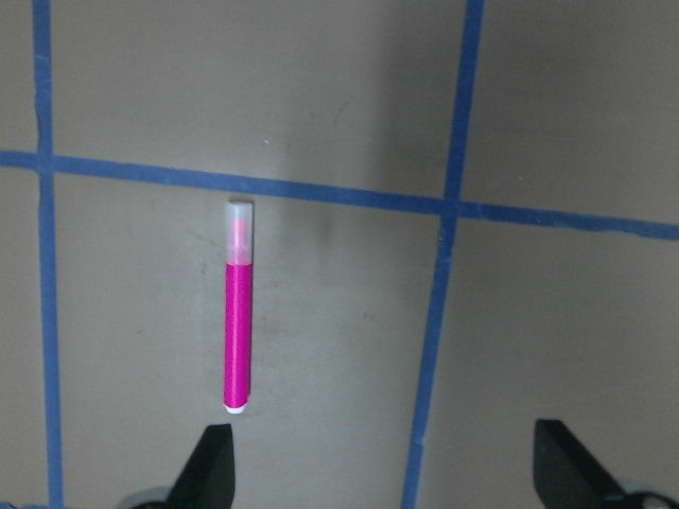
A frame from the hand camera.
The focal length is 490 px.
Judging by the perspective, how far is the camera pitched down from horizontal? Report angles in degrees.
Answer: 77
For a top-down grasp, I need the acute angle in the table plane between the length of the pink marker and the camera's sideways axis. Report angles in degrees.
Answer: 86
